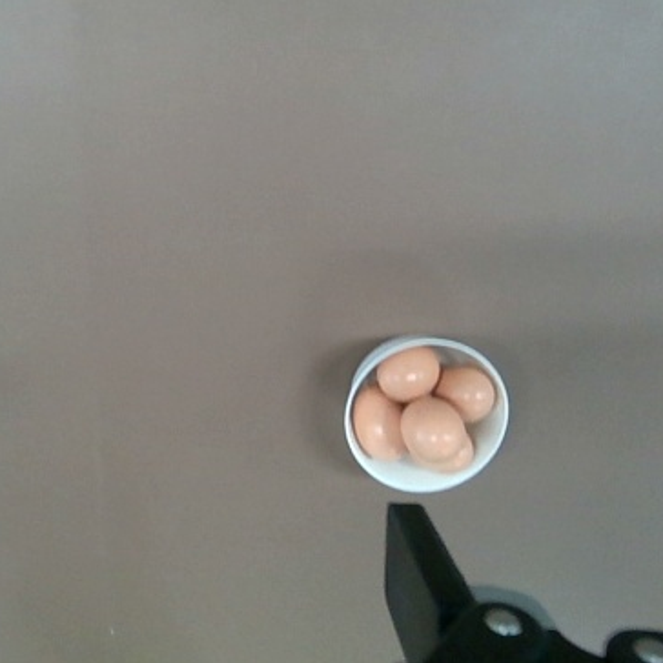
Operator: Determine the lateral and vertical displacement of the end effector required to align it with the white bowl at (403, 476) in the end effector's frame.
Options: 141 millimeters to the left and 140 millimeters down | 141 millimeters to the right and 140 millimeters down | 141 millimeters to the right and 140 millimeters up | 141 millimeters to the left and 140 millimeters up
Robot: 141 millimeters to the right and 140 millimeters down
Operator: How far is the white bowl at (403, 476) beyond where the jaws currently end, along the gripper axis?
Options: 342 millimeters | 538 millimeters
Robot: 342 millimeters
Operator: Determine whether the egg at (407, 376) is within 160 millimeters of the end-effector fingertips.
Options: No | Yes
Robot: No
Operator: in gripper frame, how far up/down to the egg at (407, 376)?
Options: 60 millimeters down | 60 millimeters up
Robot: 60 millimeters down
